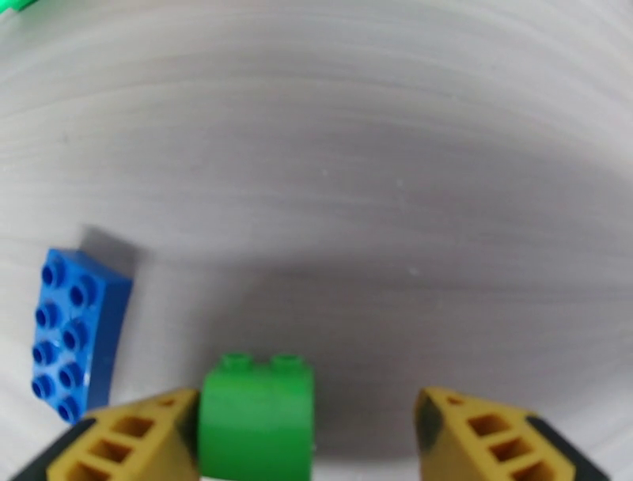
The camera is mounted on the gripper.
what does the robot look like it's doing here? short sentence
It looks like it's picking up or placing toy building bricks.

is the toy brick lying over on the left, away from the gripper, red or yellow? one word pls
Blue

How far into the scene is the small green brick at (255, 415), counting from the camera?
about 0.072 m

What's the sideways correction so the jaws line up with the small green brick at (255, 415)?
left 0.017 m

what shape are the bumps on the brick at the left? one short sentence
They're round, like short cylinders.

